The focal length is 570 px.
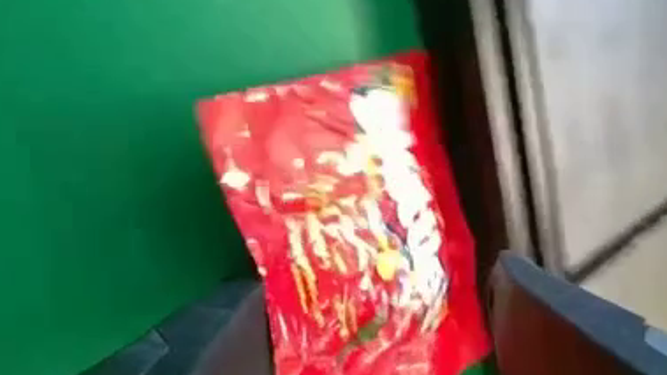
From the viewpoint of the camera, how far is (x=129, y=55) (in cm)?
9.9

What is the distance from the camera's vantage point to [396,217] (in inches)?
4.15

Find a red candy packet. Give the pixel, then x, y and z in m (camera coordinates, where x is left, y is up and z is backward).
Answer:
(354, 242), at (-0.004, -0.010, -0.101)

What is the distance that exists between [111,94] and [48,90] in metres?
0.010

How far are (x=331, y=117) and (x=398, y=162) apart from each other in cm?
1.6

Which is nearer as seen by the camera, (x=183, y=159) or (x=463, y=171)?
(x=183, y=159)

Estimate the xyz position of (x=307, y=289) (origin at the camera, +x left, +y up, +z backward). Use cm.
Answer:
(0.4, -1.7, -9.7)

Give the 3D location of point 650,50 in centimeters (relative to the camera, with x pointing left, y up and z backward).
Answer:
(-87.1, 37.8, -155.4)

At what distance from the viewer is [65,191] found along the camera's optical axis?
3.69 inches

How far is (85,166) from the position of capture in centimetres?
9.6

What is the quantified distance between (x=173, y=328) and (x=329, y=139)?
0.044 m

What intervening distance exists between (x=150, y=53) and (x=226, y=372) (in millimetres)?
60

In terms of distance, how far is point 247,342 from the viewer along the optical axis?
79 millimetres

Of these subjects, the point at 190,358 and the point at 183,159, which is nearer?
the point at 190,358

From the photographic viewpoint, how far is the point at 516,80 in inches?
5.50

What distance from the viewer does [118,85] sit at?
0.098 m

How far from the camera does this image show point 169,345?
2.63 inches

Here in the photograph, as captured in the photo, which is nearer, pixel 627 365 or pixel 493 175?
pixel 627 365
